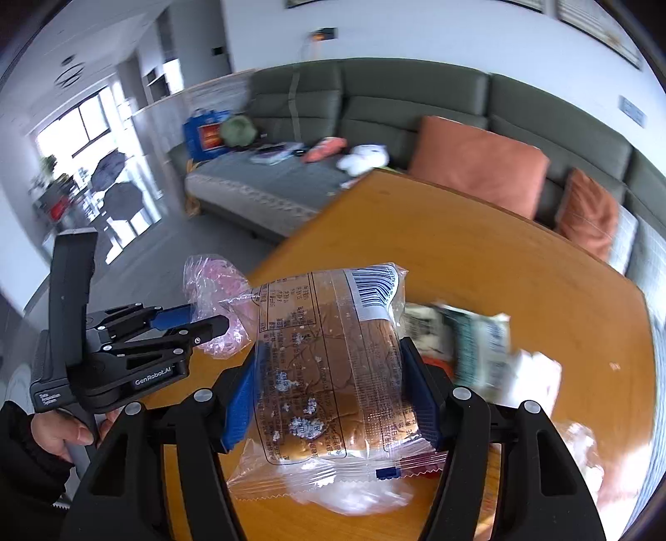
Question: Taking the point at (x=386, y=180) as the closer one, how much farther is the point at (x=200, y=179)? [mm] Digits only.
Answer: 729

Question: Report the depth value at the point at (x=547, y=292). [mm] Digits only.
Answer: 279

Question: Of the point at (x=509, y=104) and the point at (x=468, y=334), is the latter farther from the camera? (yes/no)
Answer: no

